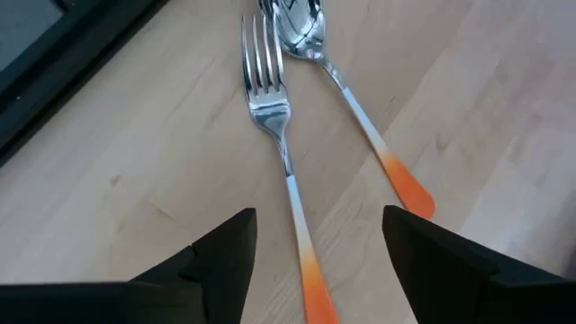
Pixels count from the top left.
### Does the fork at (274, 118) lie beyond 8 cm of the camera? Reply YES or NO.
YES

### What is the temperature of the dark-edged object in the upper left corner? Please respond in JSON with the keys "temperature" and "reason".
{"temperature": null, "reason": "The temperature of the object cannot be determined from a photograph."}

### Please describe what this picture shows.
The picture shows a metal fork and a metal spoon with white-and-orange handles lying on a light wooden surface, with two dark gripper fingers visible at the bottom edge.

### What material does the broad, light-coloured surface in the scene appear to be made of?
The surface appears to be made of wood.

